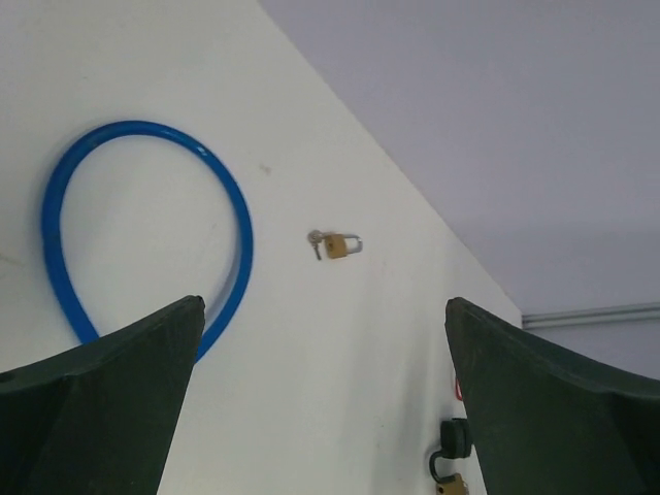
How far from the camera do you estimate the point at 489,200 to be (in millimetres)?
716

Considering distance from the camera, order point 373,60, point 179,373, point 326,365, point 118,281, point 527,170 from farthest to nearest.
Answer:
point 527,170, point 373,60, point 326,365, point 118,281, point 179,373

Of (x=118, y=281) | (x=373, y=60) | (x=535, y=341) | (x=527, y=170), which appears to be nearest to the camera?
(x=535, y=341)

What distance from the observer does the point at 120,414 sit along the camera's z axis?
91mm

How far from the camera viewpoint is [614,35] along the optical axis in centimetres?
44.3

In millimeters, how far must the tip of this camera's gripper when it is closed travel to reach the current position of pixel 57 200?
235

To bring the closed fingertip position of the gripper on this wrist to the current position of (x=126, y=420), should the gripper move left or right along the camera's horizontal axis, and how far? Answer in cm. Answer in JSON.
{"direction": "left", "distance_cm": 4.5}

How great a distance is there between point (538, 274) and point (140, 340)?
3.062 ft

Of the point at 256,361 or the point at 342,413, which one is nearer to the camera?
the point at 256,361

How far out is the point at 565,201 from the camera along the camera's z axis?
67.8 centimetres

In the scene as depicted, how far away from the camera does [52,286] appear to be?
0.873 ft

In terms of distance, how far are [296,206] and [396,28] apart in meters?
0.253

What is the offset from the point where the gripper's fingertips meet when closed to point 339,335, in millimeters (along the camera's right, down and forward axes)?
(12, 81, 334)

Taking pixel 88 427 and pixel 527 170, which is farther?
pixel 527 170

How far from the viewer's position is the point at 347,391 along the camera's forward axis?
1.549 ft

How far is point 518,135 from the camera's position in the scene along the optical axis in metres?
0.585

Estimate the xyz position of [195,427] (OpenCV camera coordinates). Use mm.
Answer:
(-113, 144, 328)

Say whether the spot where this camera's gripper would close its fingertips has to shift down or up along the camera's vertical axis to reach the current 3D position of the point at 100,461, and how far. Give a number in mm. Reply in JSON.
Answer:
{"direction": "down", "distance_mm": 25}

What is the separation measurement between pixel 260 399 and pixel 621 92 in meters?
0.561

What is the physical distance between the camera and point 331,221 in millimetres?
518

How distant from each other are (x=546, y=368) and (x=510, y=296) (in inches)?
38.98

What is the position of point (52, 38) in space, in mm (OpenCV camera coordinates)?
(-218, -166, 307)

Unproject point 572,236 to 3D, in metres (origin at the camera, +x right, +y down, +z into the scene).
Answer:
(0.453, -0.031, 0.750)

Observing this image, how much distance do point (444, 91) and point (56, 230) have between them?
0.487 m

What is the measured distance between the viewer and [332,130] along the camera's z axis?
0.562 m

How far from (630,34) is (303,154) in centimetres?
39.0

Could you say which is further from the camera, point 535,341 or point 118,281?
point 118,281
